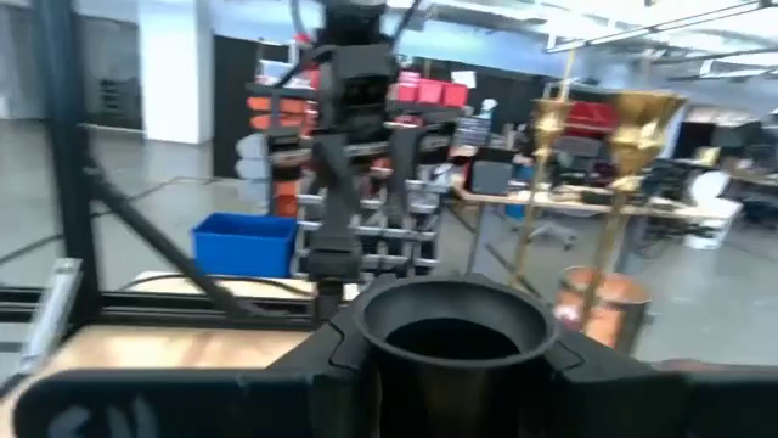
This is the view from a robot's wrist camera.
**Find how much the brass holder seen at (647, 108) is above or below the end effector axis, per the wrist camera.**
4.1 centimetres up

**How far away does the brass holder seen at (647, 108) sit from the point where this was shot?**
18.2 centimetres

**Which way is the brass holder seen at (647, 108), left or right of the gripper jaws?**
Right

